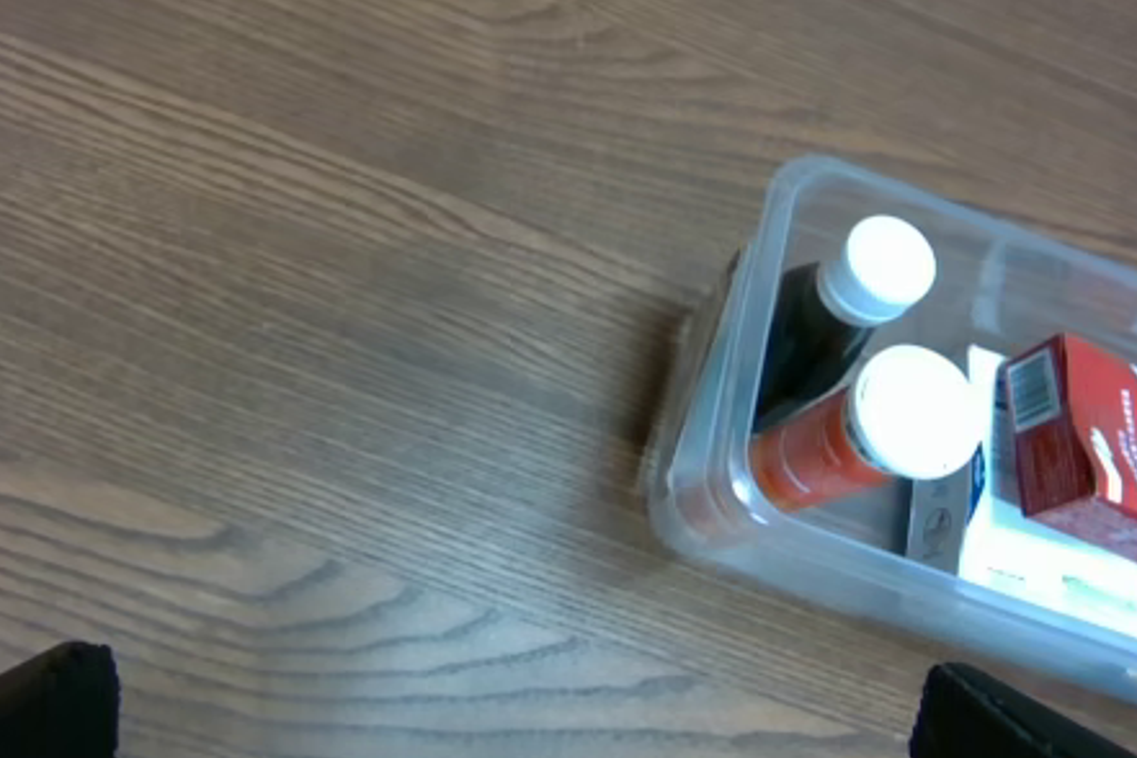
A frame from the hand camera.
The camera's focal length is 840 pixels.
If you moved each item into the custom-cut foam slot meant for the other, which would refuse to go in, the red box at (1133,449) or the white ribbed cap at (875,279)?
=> the red box
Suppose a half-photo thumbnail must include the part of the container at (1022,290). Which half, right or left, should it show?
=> right
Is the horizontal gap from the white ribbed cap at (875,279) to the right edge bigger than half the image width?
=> no
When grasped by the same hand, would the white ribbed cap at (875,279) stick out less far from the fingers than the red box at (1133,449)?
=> yes
